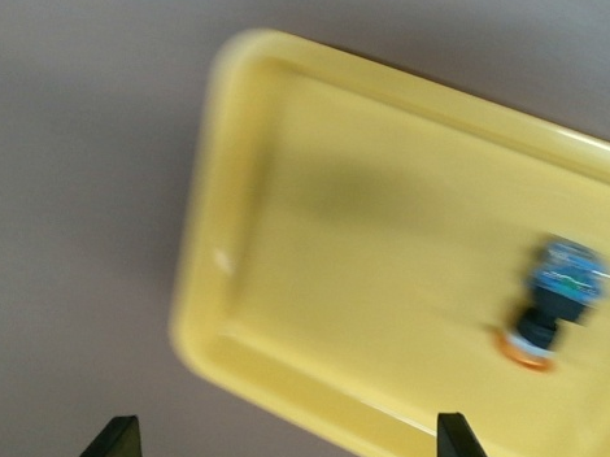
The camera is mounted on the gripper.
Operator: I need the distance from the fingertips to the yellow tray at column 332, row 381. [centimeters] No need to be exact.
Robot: 24
